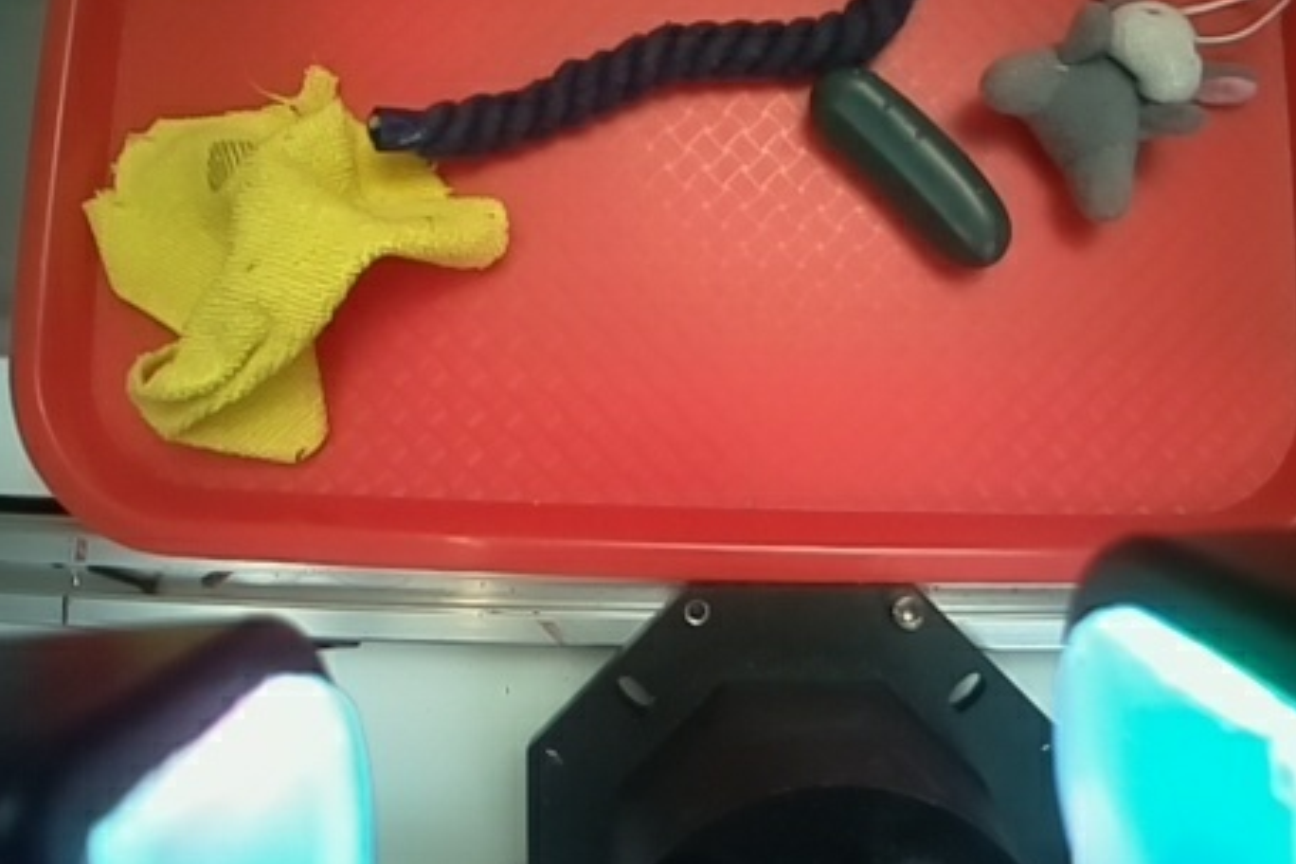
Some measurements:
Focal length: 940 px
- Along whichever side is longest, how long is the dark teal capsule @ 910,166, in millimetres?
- Roughly 72 millimetres.
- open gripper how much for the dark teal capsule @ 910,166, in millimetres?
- Roughly 24 millimetres.
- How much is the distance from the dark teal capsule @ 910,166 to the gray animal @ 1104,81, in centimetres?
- Roughly 6.0 centimetres.
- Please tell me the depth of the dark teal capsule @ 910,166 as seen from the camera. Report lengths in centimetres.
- Roughly 27.0 centimetres.
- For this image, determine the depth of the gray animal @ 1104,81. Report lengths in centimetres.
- Roughly 26.4 centimetres.
